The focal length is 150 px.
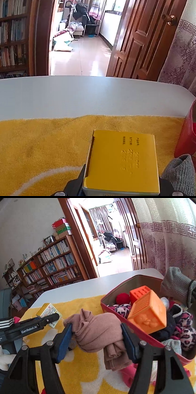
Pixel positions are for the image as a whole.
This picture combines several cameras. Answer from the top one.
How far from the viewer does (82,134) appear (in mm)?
222

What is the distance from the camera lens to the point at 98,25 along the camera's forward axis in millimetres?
4177

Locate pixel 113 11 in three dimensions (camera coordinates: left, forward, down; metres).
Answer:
(-0.352, 3.659, -2.536)

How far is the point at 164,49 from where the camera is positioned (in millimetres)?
851

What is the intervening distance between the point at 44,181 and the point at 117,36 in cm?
160.6

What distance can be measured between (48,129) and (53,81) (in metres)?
0.184

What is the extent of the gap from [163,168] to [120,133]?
0.144 metres

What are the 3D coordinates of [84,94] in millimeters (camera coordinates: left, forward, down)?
(31, 335, -8)

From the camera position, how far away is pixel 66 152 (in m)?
0.190

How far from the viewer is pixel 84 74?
208.2 centimetres

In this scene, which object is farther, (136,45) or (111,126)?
(136,45)

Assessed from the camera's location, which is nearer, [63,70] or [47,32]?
[47,32]

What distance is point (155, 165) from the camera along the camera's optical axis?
7.3 cm

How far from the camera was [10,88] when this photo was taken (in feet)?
1.073

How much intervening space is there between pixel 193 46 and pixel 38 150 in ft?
2.352

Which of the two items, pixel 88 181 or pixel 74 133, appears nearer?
pixel 88 181

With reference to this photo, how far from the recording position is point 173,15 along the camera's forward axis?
0.729m
